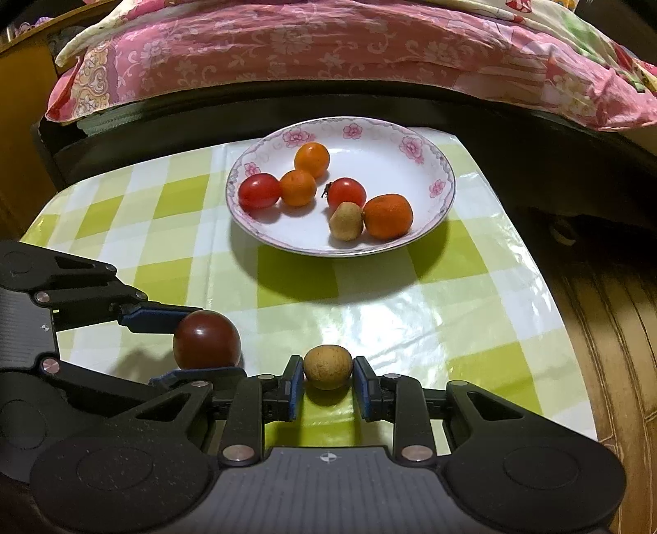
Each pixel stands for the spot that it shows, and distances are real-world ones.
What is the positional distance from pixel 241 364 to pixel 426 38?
0.361 m

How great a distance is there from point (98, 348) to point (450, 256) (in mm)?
283

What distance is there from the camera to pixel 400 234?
0.203m

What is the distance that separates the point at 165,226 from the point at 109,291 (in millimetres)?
140

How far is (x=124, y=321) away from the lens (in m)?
0.135

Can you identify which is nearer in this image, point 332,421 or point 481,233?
point 332,421

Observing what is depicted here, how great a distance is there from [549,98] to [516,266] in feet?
0.898

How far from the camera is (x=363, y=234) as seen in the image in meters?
0.218

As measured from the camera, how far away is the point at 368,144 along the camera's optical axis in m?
0.279

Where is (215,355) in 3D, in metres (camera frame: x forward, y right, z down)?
(0.154, -0.063, 0.035)

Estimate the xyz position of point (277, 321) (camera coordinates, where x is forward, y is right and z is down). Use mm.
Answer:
(197, -35, 21)

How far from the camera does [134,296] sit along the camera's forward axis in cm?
14.3

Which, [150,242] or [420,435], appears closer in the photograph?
[420,435]

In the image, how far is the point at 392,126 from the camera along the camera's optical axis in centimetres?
26.5

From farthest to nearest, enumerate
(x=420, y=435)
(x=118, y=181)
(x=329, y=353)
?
(x=118, y=181), (x=329, y=353), (x=420, y=435)

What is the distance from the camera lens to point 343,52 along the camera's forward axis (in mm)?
255

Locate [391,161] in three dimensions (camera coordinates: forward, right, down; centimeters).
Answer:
(26.7, 5.7, -12.2)

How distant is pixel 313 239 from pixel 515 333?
0.159 meters

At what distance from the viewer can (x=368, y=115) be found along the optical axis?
0.304 m

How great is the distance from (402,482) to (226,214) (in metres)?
0.258

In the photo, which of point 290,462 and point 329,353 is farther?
point 329,353

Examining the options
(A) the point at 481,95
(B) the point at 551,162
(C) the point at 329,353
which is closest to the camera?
(C) the point at 329,353

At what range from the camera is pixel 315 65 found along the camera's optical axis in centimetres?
26.6
